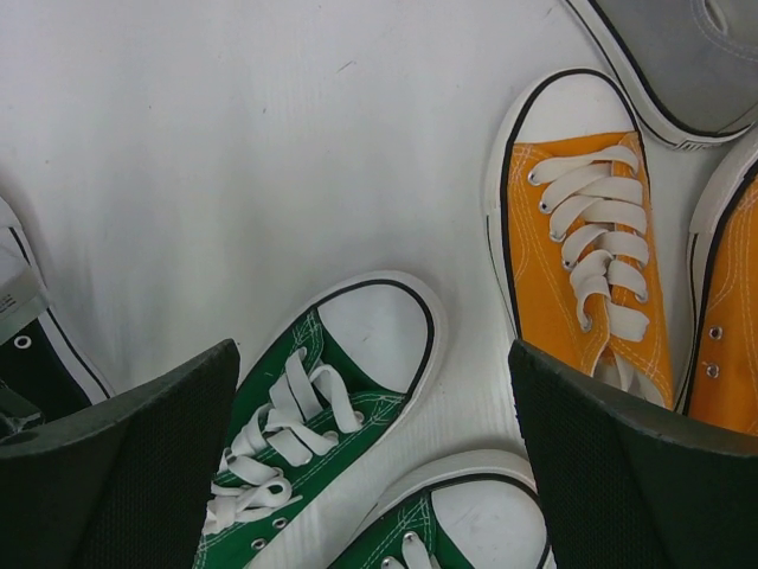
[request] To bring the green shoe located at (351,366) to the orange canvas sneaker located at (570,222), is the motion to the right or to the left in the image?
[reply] Right
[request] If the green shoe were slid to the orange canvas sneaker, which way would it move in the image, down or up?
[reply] Up
